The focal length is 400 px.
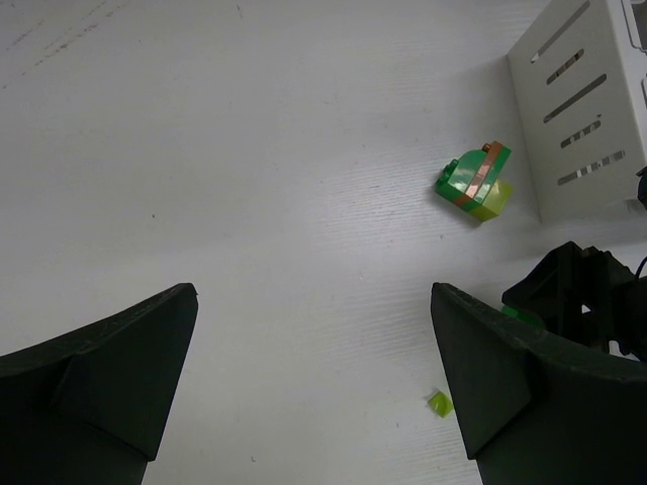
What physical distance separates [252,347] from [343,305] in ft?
0.302

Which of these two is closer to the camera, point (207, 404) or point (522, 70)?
point (207, 404)

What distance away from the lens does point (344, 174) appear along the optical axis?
0.391m

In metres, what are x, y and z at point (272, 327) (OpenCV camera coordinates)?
(-0.050, 0.074, 0.365)

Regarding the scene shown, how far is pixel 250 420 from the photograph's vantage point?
35.3 centimetres

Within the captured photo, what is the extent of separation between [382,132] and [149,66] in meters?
0.243

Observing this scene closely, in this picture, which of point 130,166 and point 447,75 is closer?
point 130,166

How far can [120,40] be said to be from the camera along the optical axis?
39.3 centimetres

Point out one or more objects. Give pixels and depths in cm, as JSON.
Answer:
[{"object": "white bin", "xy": [586, 110], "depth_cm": 32.3}]

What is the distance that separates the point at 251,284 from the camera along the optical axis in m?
0.369

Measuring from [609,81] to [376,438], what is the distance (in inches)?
13.79

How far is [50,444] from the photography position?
2.89 inches

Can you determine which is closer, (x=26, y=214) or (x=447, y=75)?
(x=26, y=214)

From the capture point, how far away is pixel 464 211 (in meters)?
0.395

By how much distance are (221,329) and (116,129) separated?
218mm

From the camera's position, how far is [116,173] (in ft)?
1.227

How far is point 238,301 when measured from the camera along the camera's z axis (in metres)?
0.366

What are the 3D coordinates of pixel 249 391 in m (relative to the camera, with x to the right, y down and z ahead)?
(-0.070, 0.130, 0.356)
